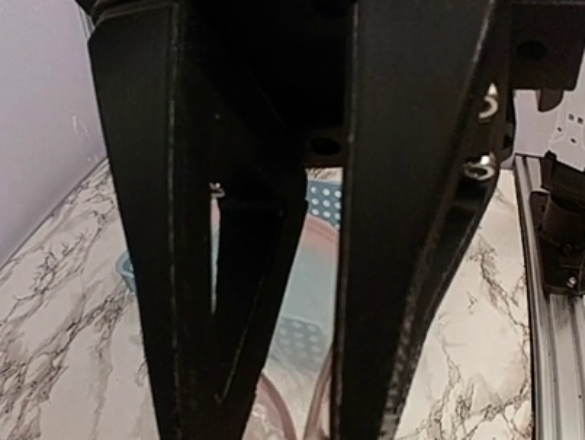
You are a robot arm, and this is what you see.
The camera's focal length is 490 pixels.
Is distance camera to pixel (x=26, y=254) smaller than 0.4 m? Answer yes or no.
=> No
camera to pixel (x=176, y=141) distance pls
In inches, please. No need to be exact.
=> Pixel (x=176, y=141) sits about 3 in away.
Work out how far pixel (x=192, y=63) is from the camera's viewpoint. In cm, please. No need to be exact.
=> Depth: 7 cm.
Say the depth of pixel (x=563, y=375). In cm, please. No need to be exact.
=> 42 cm.
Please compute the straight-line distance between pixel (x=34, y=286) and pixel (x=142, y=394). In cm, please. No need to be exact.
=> Looks like 26 cm.
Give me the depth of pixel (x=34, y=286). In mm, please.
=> 599 mm, roughly.
